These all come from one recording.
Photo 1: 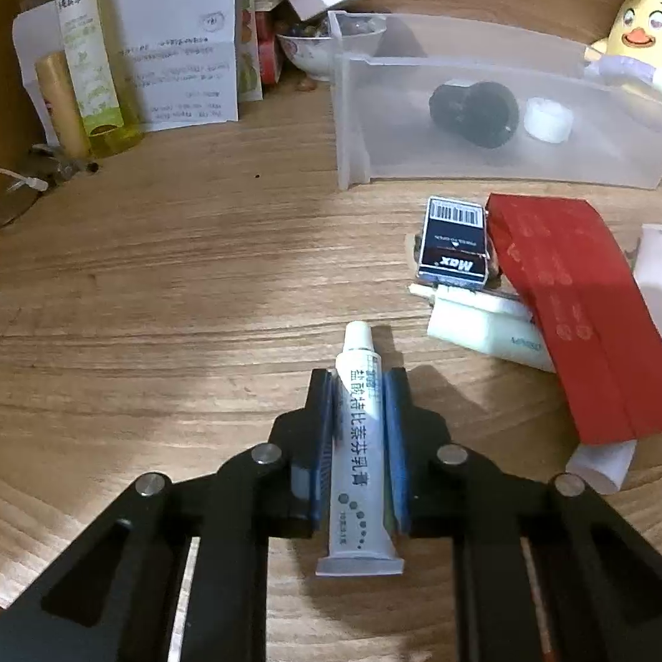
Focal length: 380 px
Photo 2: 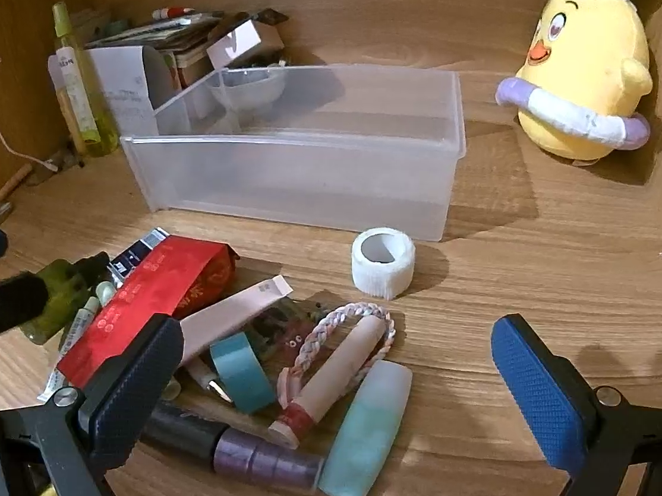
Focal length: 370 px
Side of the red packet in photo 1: right.
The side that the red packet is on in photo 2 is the left.
